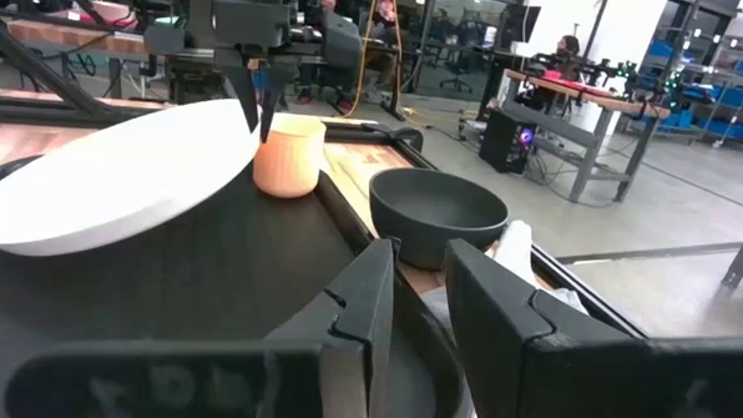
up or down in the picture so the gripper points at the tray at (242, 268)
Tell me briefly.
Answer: Down, as the camera sees it.
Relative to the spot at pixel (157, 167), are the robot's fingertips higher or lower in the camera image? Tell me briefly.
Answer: In the camera image, the robot's fingertips appear lower than the spot at pixel (157, 167).
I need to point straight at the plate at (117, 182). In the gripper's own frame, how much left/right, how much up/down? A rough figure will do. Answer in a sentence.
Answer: It's 29 centimeters left and 8 centimeters down.
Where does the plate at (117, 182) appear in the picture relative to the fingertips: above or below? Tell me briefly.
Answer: The plate at (117, 182) appears above the fingertips in the picture.
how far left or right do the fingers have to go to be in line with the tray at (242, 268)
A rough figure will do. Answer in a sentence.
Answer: It comes to 15 centimeters left.
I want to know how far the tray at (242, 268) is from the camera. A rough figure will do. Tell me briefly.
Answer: Close to 38 centimeters.
